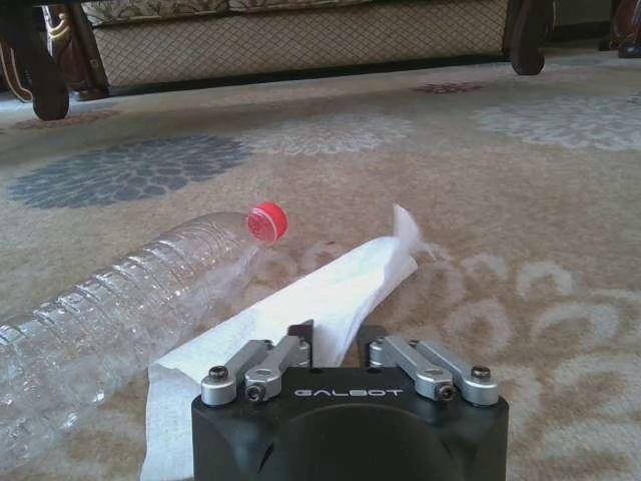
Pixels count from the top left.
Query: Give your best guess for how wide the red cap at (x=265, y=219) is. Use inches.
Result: 1.2 in.
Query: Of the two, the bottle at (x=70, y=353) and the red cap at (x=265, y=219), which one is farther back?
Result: The red cap.
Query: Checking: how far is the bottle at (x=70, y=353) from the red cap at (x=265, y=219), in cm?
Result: 15.9 cm.
